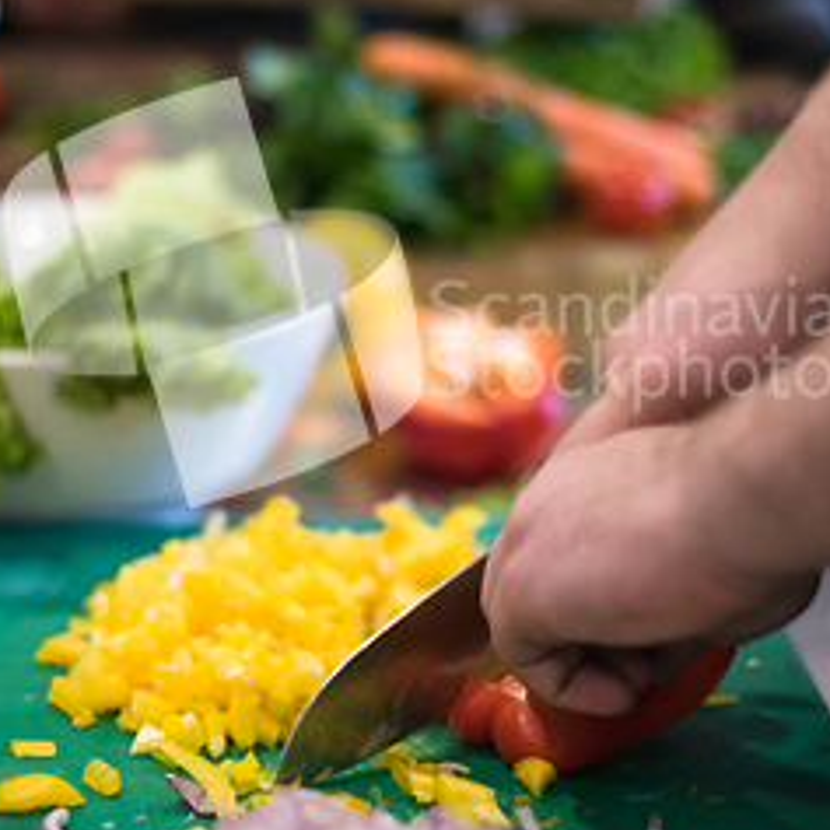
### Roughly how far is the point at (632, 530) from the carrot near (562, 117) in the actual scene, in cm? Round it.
Estimated: 78 centimetres.

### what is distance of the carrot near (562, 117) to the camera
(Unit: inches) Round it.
59 inches or so.

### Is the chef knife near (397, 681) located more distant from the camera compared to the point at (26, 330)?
no

